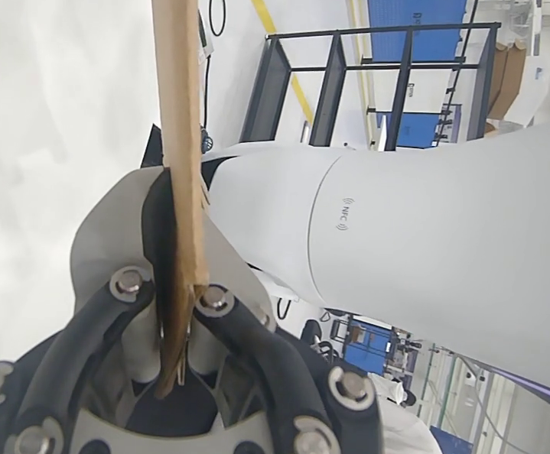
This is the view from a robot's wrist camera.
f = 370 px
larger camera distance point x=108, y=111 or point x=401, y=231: Point x=401, y=231.
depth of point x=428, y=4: 345.3 cm.
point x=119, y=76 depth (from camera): 32.5 cm.
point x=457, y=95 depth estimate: 375.1 cm.
